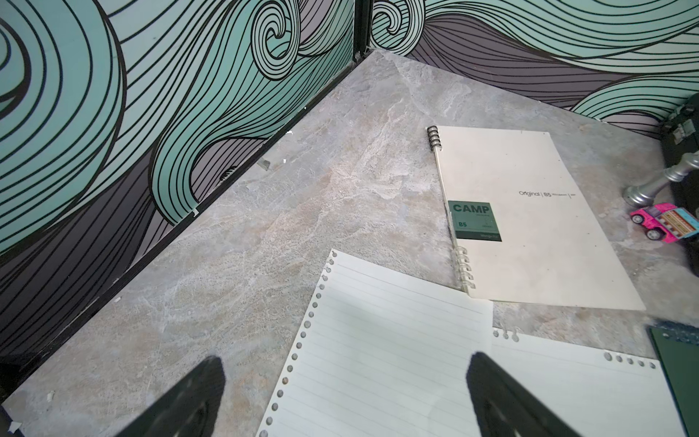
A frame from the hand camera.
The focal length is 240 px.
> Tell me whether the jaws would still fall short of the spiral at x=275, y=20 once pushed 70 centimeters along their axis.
nope
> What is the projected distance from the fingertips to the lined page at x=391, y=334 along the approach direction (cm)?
The forward distance from the fingertips along the gripper's pointing direction to the lined page at x=391, y=334 is 10.5 centimeters.
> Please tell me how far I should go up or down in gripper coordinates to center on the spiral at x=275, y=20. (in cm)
The up/down offset of the spiral at x=275, y=20 from the tool axis, in the end effector's frame, is 17.5 centimeters up.
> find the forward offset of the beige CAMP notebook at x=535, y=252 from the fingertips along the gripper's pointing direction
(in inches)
Counting only the direction the gripper points, the beige CAMP notebook at x=535, y=252 is ahead of the jaw tips by 7.0 inches.
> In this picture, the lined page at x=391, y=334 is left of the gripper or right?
The side of the gripper that the lined page at x=391, y=334 is on is the right.
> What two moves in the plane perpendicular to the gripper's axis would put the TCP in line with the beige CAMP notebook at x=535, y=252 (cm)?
To center the beige CAMP notebook at x=535, y=252 on the tool axis, the gripper moves 22.2 centimeters right and 6.9 centimeters down.
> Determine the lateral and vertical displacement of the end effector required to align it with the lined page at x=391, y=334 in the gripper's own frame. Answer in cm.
The sideways and vertical offset from the gripper's axis to the lined page at x=391, y=334 is 4.6 centimeters right and 11.1 centimeters down.
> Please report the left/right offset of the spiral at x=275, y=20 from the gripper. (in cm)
Compared with the fingertips, the spiral at x=275, y=20 sits off to the side by 10.2 centimeters left.
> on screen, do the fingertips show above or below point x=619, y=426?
The fingertips appear above point x=619, y=426 in the frame.
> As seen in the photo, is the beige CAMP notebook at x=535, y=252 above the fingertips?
Yep.
